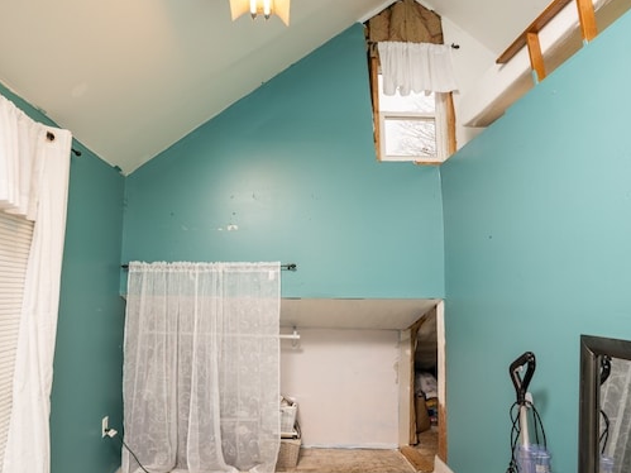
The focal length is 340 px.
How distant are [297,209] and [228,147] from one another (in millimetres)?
687

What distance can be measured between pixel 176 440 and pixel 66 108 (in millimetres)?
2063

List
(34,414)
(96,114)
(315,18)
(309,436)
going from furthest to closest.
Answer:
(309,436)
(315,18)
(96,114)
(34,414)

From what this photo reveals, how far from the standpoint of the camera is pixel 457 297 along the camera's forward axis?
2222mm

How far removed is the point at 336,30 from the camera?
2.58 m

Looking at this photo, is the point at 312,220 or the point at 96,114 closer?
the point at 96,114

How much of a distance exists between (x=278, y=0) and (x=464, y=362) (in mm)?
2117

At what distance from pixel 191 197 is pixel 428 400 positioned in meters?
2.65

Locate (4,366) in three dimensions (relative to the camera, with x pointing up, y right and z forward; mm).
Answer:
(-511, -1229, 1189)

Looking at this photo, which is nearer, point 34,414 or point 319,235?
point 34,414

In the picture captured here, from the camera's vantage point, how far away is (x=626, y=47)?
3.90ft

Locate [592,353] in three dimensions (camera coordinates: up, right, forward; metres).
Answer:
(-0.39, 0.90, 1.20)

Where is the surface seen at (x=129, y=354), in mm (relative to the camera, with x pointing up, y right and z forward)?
(-791, -1249, 2108)

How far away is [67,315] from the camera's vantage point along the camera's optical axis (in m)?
1.59

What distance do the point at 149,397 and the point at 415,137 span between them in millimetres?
2626

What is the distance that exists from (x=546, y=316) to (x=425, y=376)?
6.34 feet

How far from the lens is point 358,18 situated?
8.66 feet

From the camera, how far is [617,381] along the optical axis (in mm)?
1118

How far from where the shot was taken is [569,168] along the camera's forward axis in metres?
1.39

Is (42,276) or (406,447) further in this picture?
(406,447)

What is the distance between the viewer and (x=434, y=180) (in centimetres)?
251

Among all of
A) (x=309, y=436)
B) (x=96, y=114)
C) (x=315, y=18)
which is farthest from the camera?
(x=309, y=436)

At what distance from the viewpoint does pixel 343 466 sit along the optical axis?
7.80 feet
